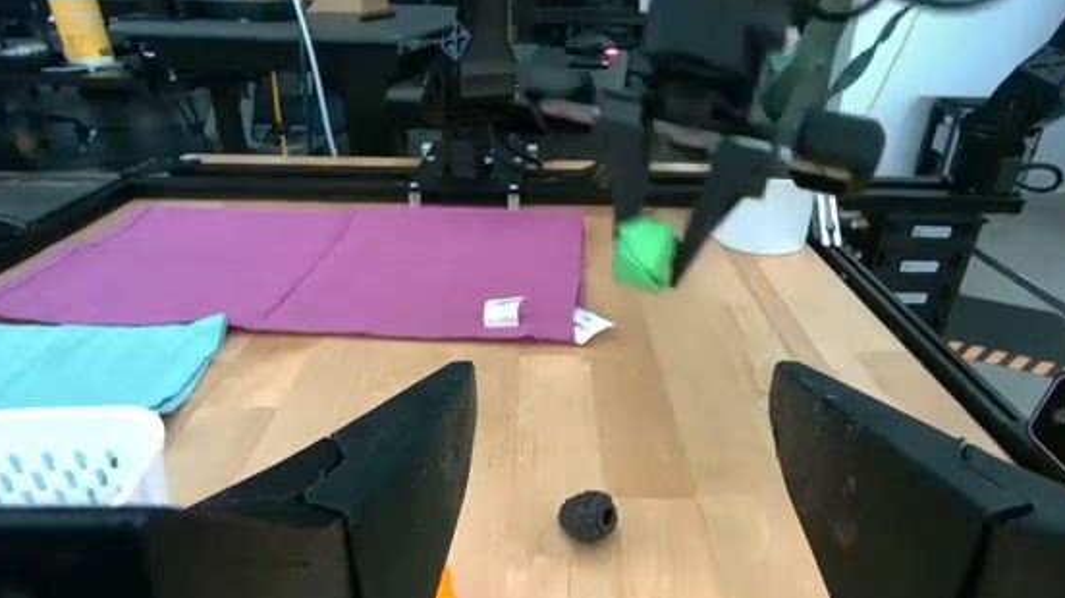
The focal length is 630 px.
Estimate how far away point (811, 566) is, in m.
0.280
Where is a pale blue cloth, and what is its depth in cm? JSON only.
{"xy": [18, 365], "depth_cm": 39.3}
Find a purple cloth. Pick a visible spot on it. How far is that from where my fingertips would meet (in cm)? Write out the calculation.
Where the fingertips would meet: at (629, 395), depth ≈ 11.0 cm
Purple cloth: at (386, 271), depth ≈ 52.9 cm
Forward = object depth - fingertip depth = 52.9 - 11.0 = 41.9 cm
Right of the fingertips ≈ -16.7 cm
Down from the fingertips ≈ -3.2 cm
Distance = √(forward² + right² + down²) = √(41.9² + (-16.7)² + (-3.2)²) = 45.2 cm
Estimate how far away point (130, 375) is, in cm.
38.7
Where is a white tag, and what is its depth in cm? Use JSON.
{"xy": [502, 309], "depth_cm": 45.6}
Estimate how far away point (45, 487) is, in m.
0.238
